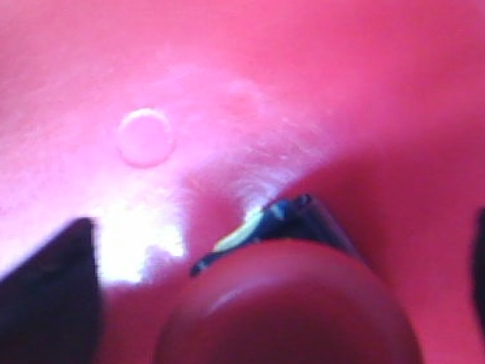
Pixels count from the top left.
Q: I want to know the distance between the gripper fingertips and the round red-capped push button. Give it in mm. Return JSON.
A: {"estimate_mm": 34}
